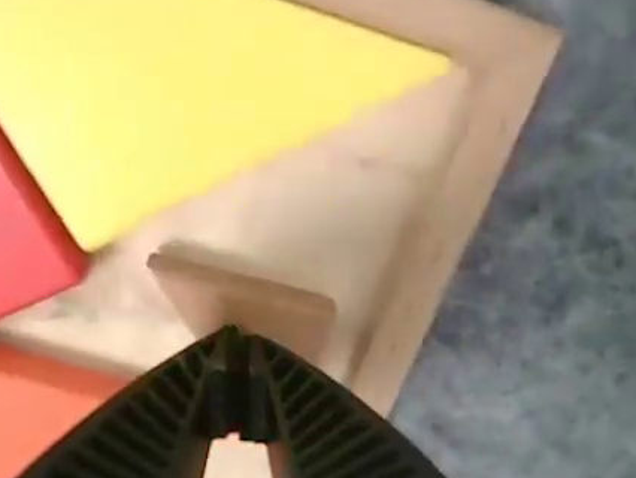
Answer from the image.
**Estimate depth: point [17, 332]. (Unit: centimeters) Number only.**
12.9

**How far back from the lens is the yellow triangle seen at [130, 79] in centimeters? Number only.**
10.7

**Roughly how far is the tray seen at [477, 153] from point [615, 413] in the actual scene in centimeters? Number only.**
6.6

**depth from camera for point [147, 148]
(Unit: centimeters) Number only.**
11.1

